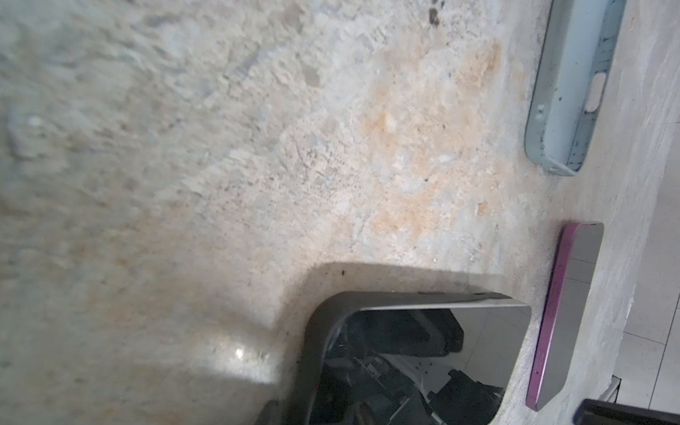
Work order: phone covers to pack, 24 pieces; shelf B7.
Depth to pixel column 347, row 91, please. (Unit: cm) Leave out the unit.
9.6
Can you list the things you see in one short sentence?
I see a dark phone-like device, a slim device with a pink edge, a pale blue case and a dark object at the lower right edge, on a mottled stone-like surface.
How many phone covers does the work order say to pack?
The work order says to pack 24 pieces.
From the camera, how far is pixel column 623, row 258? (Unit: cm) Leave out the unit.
41.3
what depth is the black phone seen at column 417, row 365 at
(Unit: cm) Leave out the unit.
11.8
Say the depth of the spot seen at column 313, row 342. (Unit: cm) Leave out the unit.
9.0
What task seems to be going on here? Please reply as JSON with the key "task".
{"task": "handling or sorting phones and a phone case on a counter"}
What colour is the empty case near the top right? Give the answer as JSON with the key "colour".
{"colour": "pale blue-grey"}
